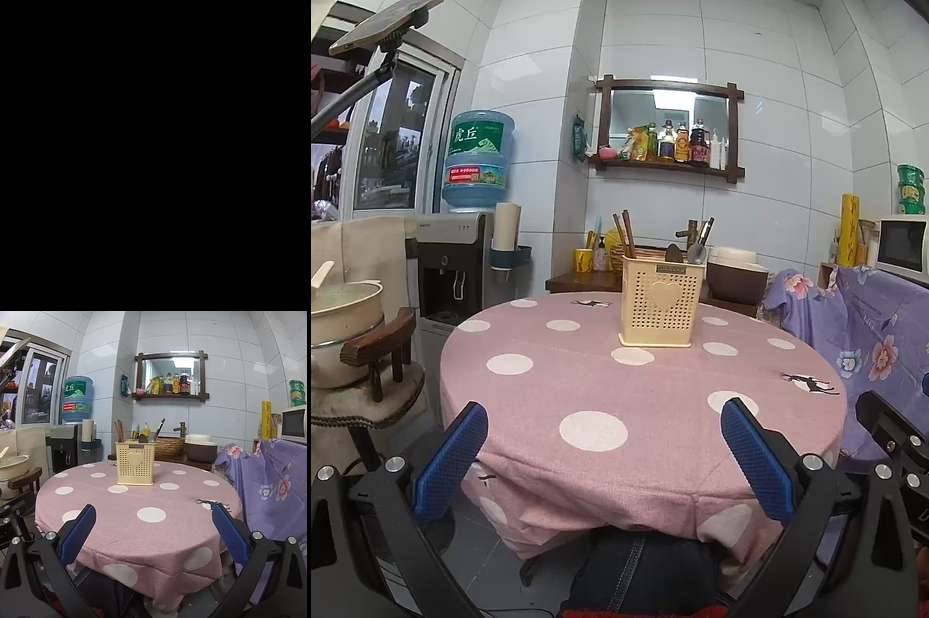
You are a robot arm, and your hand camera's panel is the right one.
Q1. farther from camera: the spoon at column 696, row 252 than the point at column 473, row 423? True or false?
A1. True

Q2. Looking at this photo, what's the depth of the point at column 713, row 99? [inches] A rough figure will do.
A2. 46 in

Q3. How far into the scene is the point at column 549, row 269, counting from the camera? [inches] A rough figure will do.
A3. 45 in

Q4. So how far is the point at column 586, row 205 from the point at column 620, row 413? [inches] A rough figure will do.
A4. 52 in

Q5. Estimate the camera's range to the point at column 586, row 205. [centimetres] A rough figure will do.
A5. 144 cm

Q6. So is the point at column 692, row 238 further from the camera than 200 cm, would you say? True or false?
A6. False

